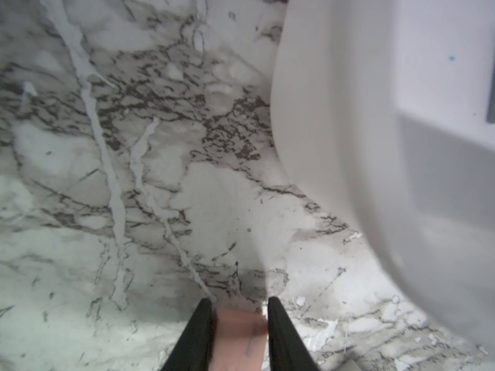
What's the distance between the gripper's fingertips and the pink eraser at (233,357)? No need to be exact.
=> 0.02m
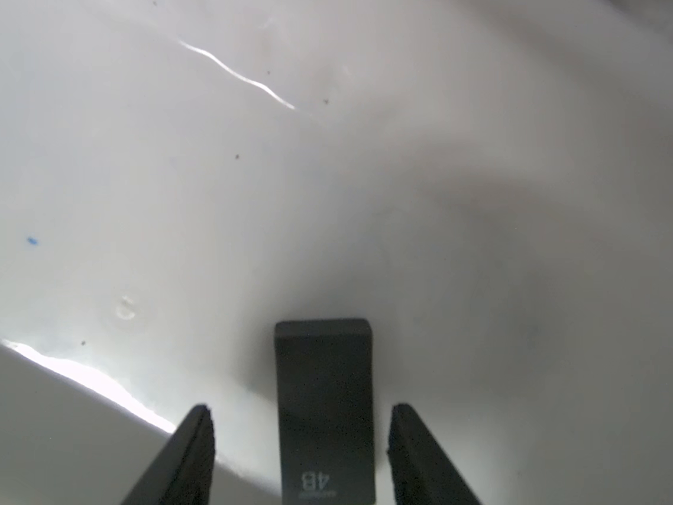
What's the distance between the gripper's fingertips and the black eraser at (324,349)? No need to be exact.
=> 0.02m
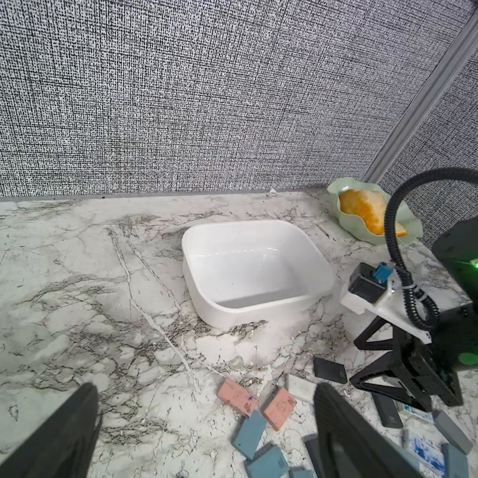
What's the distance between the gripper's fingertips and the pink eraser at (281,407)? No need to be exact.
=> 0.29m
